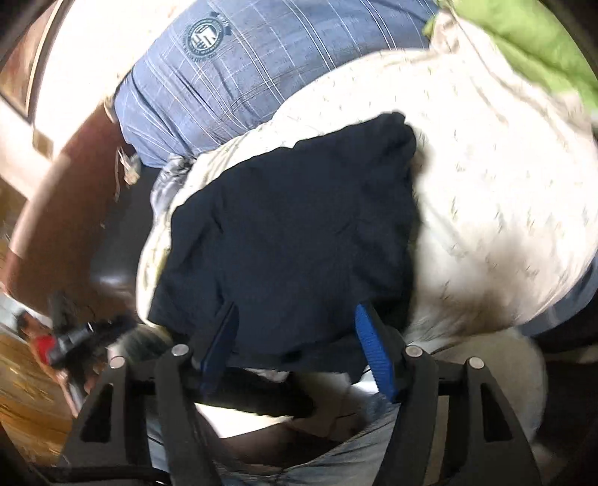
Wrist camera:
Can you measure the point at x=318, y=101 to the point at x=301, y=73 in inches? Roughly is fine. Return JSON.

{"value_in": 5}

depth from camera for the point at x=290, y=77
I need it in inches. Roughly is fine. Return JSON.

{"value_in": 18}

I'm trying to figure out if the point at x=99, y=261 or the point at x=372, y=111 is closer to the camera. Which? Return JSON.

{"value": "point at x=372, y=111"}

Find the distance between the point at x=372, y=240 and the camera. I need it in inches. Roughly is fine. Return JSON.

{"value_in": 8}

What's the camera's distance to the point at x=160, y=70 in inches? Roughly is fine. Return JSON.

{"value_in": 18}

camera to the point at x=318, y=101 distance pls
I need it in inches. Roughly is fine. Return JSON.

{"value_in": 16}

